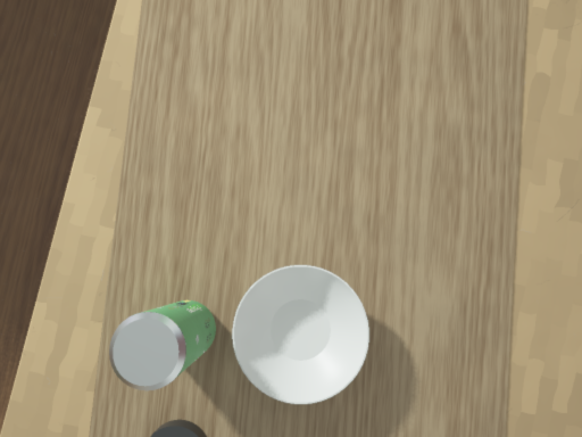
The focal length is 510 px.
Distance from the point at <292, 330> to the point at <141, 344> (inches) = 6.5
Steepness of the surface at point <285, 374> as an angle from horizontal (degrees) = 38
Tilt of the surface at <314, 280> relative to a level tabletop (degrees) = 42
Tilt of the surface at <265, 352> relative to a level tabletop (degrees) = 36
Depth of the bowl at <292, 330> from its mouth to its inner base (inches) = 1.1
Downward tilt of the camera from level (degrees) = 85
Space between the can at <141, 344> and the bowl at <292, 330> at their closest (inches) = 0.8
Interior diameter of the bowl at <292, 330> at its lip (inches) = 4.6
